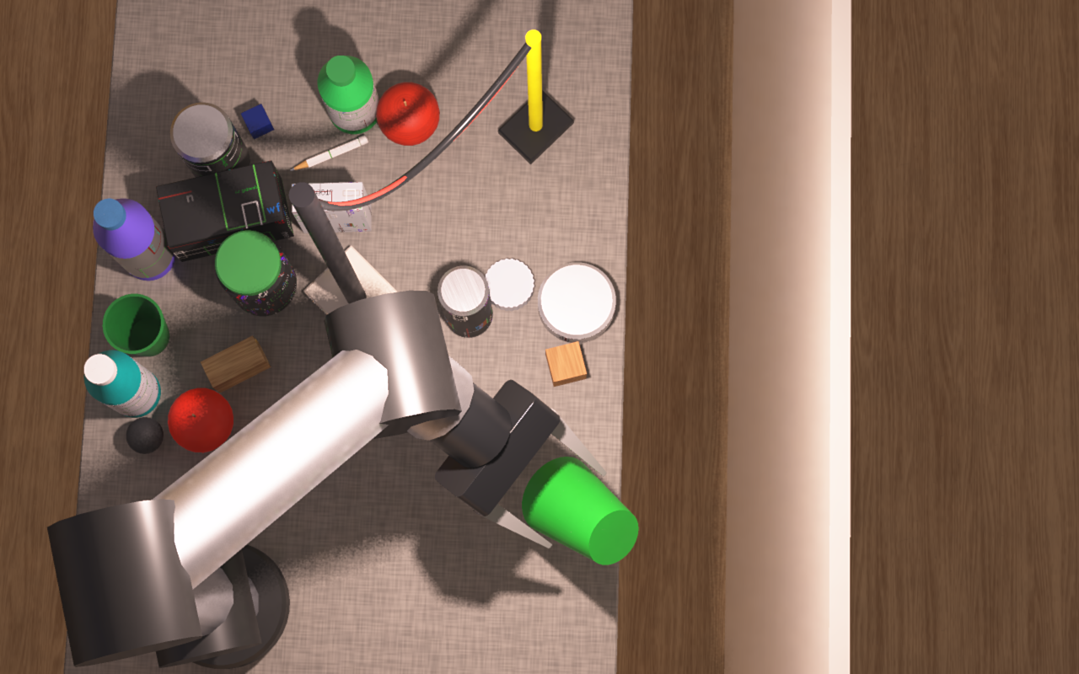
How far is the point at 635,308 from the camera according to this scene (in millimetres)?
2911

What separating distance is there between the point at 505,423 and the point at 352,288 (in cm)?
28.2

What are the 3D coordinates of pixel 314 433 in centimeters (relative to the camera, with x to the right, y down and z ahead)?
(-19.0, 8.2, 151.8)

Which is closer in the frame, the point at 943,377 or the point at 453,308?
the point at 453,308

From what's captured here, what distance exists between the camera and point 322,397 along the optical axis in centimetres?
153.8

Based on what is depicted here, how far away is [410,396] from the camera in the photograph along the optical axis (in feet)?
5.153

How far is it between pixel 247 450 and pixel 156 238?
1.569ft

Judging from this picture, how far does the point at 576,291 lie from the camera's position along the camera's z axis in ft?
6.380

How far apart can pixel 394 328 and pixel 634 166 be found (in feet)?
4.682

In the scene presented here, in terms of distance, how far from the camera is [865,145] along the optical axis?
295.7 centimetres

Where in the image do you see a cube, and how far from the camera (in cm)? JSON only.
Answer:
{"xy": [566, 364], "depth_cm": 192.9}

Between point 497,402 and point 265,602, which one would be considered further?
point 265,602

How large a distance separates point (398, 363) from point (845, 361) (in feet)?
1.601

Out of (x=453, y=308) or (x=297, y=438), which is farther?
(x=453, y=308)

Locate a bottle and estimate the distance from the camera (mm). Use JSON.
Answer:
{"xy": [348, 93], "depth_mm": 1906}

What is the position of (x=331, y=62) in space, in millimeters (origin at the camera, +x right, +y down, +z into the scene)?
(-218, -288, 1885)

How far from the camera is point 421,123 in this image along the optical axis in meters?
1.958

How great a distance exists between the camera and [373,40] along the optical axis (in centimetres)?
203.4

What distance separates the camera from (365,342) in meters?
1.582
